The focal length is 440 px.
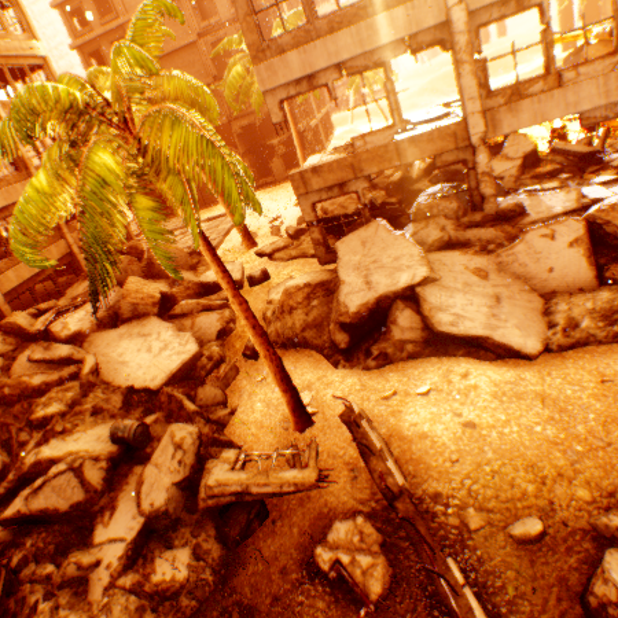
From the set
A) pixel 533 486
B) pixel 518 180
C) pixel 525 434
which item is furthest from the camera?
pixel 518 180

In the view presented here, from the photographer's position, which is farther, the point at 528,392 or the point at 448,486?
the point at 528,392

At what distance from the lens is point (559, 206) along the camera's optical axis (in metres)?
12.2

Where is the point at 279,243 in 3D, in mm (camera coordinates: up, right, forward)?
(2822, -1331, 18433)

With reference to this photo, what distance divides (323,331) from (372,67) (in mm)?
6991

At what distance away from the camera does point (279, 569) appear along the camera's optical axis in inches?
291

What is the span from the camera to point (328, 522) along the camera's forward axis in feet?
25.3

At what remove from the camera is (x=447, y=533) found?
6.82 meters

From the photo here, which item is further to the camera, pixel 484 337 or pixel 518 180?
pixel 518 180

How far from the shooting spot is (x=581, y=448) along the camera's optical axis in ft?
24.5

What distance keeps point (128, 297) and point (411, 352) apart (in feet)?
31.1

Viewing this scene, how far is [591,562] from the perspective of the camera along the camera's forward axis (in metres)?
6.24

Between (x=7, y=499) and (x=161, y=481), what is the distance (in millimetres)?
3667

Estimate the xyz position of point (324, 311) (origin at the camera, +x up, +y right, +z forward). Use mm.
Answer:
(-8, 374, 12524)

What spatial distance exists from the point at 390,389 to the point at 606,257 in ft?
17.9

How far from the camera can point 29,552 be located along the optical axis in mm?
8178

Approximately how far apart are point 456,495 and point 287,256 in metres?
12.0

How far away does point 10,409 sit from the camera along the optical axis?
38.0ft

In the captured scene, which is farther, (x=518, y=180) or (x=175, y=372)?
(x=518, y=180)

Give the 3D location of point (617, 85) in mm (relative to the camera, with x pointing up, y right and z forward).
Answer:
(5225, 7067, 10636)

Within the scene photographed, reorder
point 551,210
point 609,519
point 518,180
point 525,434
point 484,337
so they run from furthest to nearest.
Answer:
point 518,180
point 551,210
point 484,337
point 525,434
point 609,519

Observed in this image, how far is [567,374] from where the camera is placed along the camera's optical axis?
342 inches

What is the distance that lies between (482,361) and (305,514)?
4.56 m
